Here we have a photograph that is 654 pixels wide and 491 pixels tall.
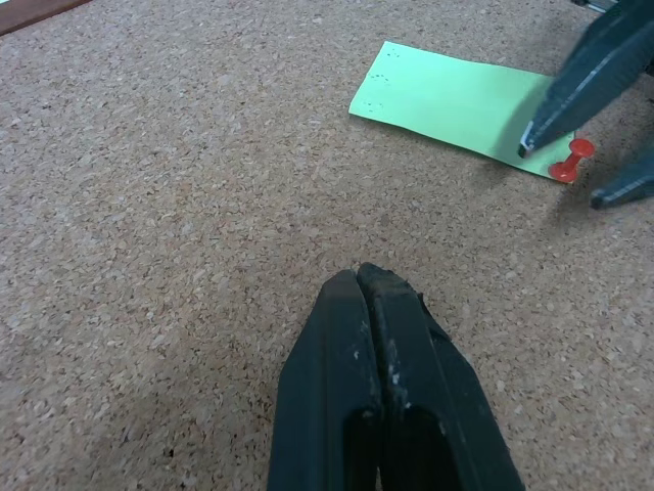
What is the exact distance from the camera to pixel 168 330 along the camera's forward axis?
0.326 ft

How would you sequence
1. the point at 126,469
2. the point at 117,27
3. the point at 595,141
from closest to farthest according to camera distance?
1. the point at 126,469
2. the point at 595,141
3. the point at 117,27

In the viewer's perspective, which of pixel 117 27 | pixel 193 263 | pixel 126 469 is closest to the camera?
pixel 126 469

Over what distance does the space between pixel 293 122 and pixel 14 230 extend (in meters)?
0.089

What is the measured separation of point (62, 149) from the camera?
12.8 cm

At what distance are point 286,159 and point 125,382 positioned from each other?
0.256ft

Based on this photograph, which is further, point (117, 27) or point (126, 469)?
point (117, 27)

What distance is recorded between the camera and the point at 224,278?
0.352ft

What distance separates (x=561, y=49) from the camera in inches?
6.64

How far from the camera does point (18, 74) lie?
0.147 meters

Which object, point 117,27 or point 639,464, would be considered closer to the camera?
point 639,464

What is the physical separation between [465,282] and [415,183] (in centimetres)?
3.6

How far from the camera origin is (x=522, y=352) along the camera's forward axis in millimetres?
100

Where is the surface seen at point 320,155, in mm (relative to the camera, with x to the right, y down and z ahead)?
(-2, -30, 132)

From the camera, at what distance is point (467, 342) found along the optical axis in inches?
3.96

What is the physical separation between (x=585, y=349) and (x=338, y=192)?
3.08 inches

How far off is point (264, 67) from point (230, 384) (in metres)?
0.118

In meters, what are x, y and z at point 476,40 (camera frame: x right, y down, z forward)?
(0.064, -0.088, 0.170)

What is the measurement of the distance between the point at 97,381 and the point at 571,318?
11.9cm

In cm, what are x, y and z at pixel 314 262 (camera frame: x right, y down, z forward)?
(-0.3, 0.4, 11.1)

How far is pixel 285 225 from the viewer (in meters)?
0.117

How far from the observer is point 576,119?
0.370 ft

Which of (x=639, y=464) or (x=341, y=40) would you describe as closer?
(x=639, y=464)
